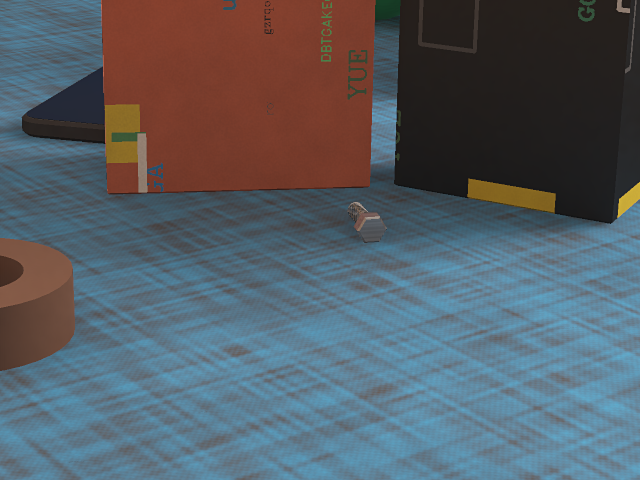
Input: Can you tell how far the bolt at [366, 223] is from the camera? Measure in millimetres. No need to be exact.
Output: 549
Input: what's the real distance point [427, 253] to point [86, 20]
Measure in millimetres. No need to be exact.
Output: 399
Input: Let me know the depth of point [427, 253]. Measure in millimetres. No need to be exact.
Output: 543
